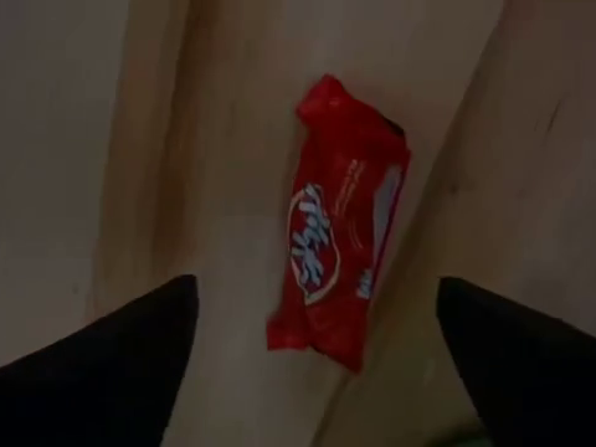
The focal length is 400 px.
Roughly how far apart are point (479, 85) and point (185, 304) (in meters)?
0.103

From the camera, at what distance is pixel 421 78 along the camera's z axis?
116 millimetres

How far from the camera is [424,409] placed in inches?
6.56

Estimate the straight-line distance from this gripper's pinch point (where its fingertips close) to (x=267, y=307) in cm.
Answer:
3.3

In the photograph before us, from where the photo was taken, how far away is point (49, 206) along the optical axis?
0.369ft

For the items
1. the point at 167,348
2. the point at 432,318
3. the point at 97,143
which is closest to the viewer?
the point at 167,348

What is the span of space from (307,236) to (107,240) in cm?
6.0

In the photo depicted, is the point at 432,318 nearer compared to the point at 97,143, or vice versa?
the point at 97,143

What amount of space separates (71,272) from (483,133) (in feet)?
0.438

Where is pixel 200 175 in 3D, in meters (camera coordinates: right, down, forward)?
(-0.028, -0.014, 0.116)

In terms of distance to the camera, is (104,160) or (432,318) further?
(432,318)

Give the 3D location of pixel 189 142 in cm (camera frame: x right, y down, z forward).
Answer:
(-3.1, -2.3, 11.2)

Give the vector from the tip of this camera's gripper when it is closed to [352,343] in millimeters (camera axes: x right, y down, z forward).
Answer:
(10, 17, 17)

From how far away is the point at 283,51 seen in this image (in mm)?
107

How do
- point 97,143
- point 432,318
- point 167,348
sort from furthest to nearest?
point 432,318 → point 97,143 → point 167,348

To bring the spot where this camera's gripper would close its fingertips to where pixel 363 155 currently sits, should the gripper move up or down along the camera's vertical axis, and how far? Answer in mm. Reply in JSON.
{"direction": "up", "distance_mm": 38}

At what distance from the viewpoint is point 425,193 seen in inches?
5.09

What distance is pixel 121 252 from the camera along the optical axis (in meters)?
0.121

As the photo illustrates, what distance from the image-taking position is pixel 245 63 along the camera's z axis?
107mm

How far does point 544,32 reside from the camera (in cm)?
11.6

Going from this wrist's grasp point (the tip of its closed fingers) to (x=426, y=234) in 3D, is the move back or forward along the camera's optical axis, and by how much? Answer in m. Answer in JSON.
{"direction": "forward", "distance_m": 0.026}

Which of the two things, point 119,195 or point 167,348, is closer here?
point 167,348

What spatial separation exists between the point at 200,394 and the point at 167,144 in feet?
0.299

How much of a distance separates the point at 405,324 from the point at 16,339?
13.2 centimetres

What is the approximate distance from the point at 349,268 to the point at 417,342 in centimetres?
5.8

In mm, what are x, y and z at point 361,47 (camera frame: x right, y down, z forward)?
(17, -48, 110)

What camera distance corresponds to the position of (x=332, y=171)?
0.107 meters
